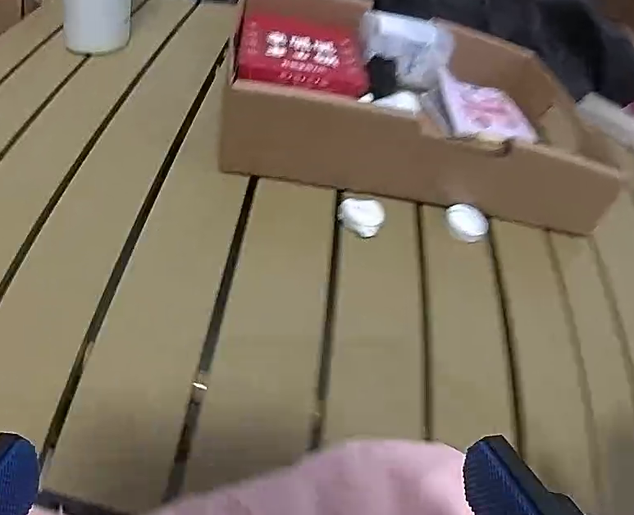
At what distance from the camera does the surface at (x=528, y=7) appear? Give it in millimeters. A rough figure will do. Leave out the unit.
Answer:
572
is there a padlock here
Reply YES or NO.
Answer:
NO
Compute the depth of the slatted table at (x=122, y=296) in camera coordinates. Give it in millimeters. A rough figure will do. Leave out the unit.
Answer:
250
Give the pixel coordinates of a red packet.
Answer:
(x=300, y=52)
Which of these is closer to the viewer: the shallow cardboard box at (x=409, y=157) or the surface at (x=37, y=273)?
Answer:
surface at (x=37, y=273)
